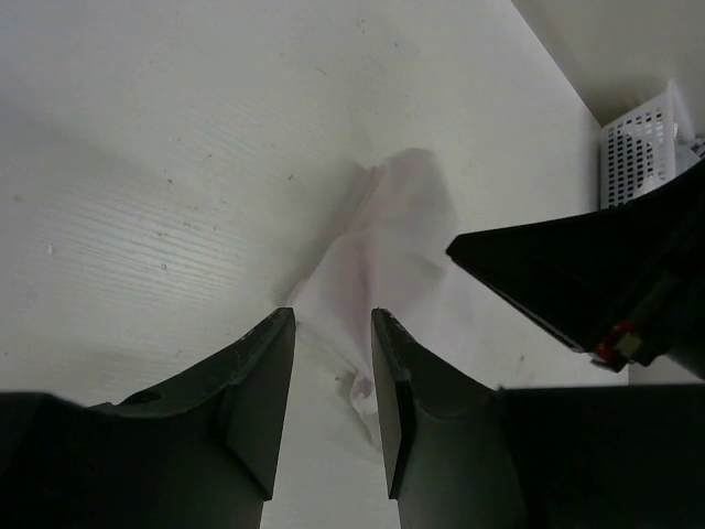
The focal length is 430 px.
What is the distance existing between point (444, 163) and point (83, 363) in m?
0.33

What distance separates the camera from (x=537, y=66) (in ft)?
1.82

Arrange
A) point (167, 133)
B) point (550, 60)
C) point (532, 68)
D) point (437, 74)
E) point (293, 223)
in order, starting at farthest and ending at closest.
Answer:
point (550, 60), point (532, 68), point (437, 74), point (293, 223), point (167, 133)

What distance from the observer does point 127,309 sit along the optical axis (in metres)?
0.21

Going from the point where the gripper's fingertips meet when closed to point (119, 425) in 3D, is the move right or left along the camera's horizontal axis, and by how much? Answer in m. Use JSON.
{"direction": "left", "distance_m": 0.018}

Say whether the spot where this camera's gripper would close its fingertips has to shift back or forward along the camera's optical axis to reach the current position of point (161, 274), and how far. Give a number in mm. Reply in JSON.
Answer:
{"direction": "forward", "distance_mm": 70}

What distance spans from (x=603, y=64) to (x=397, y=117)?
47.4 cm

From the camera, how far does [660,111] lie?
626mm

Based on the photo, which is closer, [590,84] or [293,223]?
[293,223]

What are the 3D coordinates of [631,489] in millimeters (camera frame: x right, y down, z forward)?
(19, 15, 29)

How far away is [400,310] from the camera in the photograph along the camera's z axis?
0.32 meters

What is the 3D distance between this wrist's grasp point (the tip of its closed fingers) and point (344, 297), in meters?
0.14

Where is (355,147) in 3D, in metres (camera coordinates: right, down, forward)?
(0.008, -0.092, 0.320)

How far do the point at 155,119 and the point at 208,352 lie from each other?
0.13m

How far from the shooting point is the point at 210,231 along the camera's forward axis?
240 millimetres

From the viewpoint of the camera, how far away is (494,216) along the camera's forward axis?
1.473ft

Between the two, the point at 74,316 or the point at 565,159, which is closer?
the point at 74,316

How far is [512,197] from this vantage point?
1.579 feet

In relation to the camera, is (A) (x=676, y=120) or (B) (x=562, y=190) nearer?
(B) (x=562, y=190)

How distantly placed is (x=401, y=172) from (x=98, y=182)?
0.22 m

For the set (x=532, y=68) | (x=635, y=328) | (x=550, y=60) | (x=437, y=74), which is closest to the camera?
(x=635, y=328)

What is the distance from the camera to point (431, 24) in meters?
0.40

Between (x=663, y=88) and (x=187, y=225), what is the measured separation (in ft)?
2.49

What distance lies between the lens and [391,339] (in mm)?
109

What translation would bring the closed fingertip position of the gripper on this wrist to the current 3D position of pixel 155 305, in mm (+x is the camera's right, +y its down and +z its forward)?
(-91, 1, 67)

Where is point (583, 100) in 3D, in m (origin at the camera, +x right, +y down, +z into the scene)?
(0.391, -0.277, 0.695)

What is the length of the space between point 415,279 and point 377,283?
37 mm
